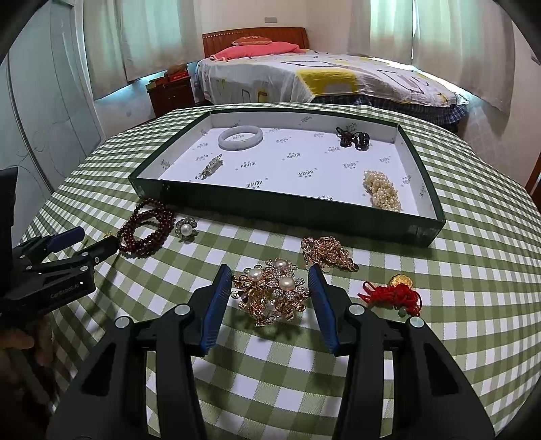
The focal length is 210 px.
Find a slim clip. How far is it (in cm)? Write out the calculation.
Position in the image: (211, 167)
Opposite edges: (201, 177), (221, 158)
Size in pixels = √((221 − 201)² + (177 − 158)²) = 28 px
Physical size ≈ 3.5 cm
Depth = focal length × physical size / size in pixels = 210 × 3.5 / 28 = 26.2 cm
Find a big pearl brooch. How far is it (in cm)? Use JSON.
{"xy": [271, 290], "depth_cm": 11.7}
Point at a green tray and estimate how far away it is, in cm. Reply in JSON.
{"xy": [304, 217], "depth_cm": 17.0}
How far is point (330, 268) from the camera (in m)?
0.151
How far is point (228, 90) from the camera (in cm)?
102.2
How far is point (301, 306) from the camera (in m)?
0.113
